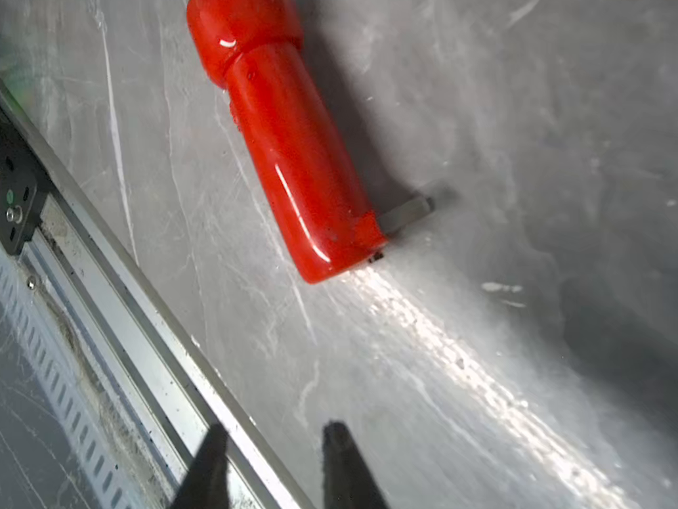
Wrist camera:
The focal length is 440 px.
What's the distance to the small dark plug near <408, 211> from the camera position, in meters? 0.178m
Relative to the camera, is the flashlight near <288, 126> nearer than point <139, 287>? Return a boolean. True
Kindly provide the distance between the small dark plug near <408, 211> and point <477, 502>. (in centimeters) 9.8cm
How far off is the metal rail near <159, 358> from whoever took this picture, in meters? 0.250m
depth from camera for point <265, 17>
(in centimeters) 15.6cm
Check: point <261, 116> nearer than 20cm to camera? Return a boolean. True
